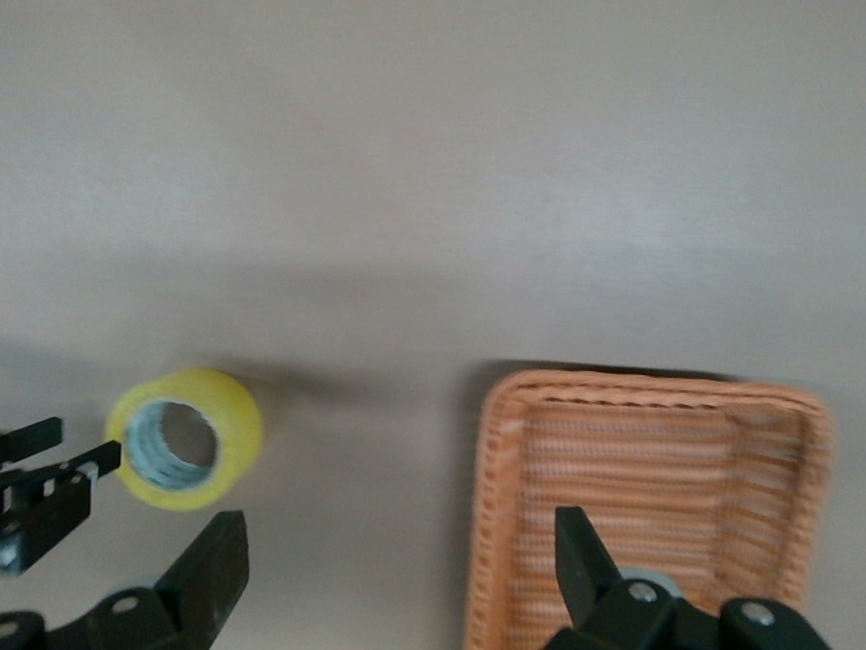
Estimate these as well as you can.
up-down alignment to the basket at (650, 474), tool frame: Down 9.3 cm.
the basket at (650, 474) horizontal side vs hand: Right.
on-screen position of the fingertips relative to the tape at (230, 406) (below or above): Below.
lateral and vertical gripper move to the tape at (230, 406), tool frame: Left 14.9 cm, then down 3.2 cm.
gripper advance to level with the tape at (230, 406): 24.7 cm.
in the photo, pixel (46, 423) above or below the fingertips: Above.
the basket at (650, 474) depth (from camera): 43.1 cm.
